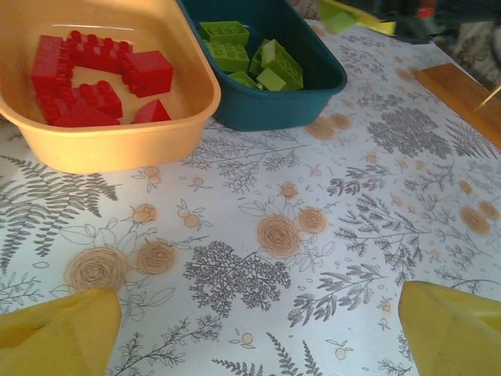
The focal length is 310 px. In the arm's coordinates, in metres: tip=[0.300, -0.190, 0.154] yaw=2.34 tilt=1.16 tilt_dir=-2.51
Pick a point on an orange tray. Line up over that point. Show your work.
Orange tray: pixel (117, 145)
Going straight down, the gripper lands at: (198, 371)
Gap right in the picture ~ -0.081 m
Gap up in the picture ~ 0.134 m
Picture right, in the arm's axes = (cos(yaw), sin(yaw)) = (cos(2.34), sin(2.34)) = (-0.696, 0.718)
Picture up, in the arm's axes = (-sin(yaw), cos(yaw)) = (-0.718, -0.696)
Move = gap right * picture right + gap up * picture up = -0.081 * (-0.696, 0.718) + 0.134 * (-0.718, -0.696) = (-0.040, -0.151) m
Goal = tip + move = (0.300, -0.190) + (-0.040, -0.151) = (0.260, -0.341) m
Distance to move = sqrt((-0.040)**2 + (-0.151)**2) = 0.156 m
Already lined up (within 0.02 m)? 0.156 >= 0.02, so no
